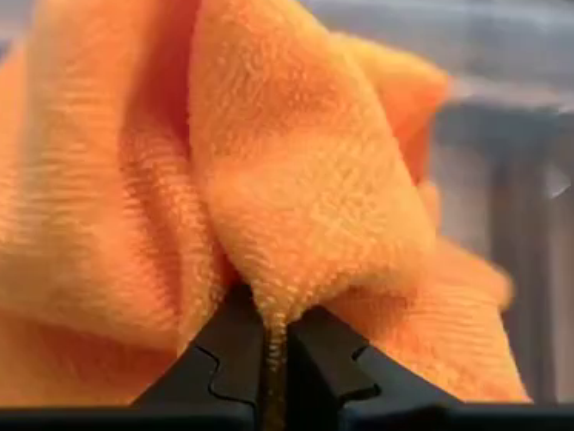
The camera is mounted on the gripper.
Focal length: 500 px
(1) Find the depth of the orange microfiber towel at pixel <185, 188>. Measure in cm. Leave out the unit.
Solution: 10.5
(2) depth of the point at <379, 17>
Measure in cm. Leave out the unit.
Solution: 29.8
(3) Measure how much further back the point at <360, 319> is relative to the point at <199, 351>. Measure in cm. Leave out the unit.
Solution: 3.2
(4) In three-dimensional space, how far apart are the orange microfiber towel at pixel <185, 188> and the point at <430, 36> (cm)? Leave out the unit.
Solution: 24.6
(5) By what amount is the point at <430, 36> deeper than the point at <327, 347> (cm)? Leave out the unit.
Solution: 22.9
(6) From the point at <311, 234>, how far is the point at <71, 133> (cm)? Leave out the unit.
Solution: 5.4
